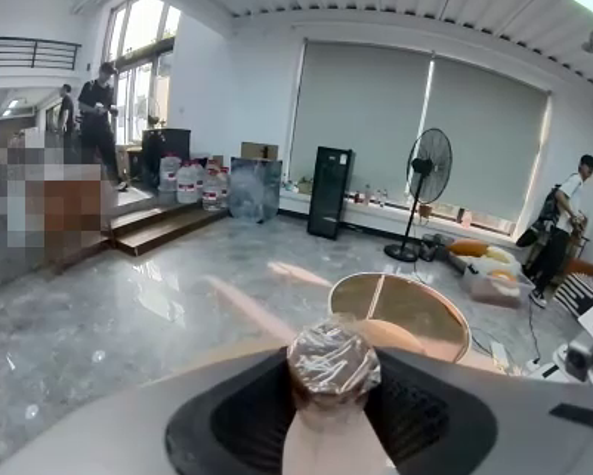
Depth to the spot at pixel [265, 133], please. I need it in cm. The estimated depth of the spot at pixel [265, 133] from the camera is 323.8 cm.
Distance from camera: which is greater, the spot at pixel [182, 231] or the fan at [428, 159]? Given the spot at pixel [182, 231] and the fan at [428, 159], the farther one from the lens is the spot at pixel [182, 231].
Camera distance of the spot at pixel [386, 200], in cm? The spot at pixel [386, 200] has a depth from the camera of 301.0 cm.
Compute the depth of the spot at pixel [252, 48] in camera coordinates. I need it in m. From where the picture was taken, the spot at pixel [252, 48] is about 2.865 m away.
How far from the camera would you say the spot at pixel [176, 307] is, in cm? The range from the camera to the spot at pixel [176, 307] is 141.5 cm.
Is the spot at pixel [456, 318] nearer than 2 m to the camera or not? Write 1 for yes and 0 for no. 1
